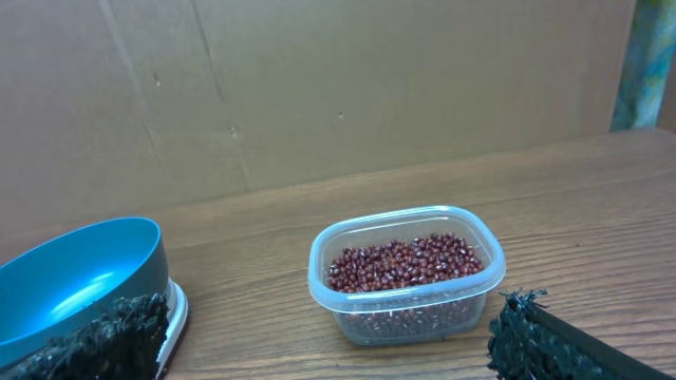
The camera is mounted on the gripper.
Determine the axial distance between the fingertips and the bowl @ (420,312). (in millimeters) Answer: I'd say 129mm.
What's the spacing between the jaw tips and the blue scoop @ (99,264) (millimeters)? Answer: Roughly 395mm.
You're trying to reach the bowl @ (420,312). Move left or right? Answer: Right, no doubt.
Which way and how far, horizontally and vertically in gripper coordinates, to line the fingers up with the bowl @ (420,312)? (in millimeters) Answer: It's 65mm right and 125mm down.
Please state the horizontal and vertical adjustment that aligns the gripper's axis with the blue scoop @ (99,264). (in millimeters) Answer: Move 267mm left and 166mm down.
